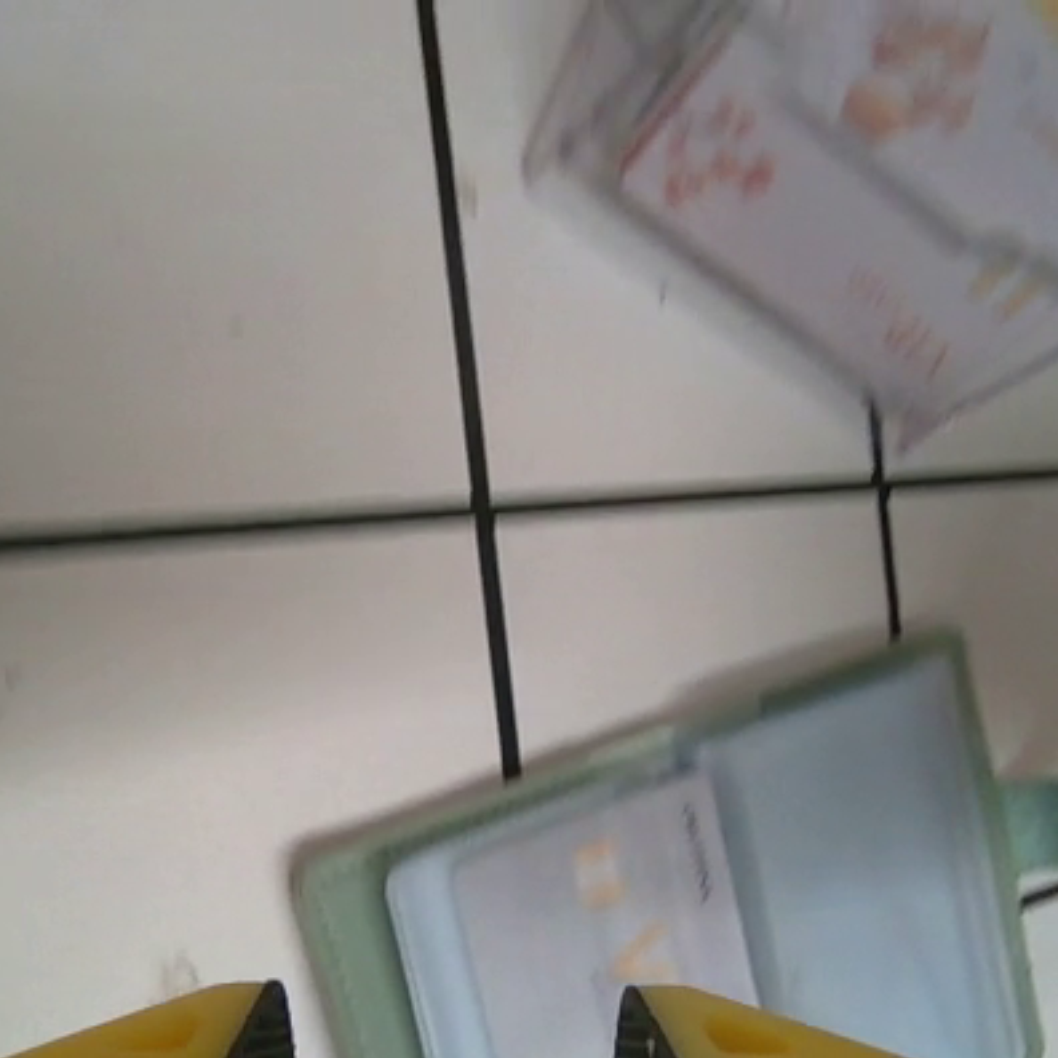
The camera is 6 in above the floor.
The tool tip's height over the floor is 3 in.
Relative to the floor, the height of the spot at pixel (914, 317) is 1 in.
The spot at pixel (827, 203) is 1 in above the floor.
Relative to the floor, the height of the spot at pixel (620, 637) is 0 in.
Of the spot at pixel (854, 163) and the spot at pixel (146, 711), the spot at pixel (146, 711) is lower.
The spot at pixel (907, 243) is 1 in above the floor.
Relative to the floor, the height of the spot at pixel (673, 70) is 1 in.
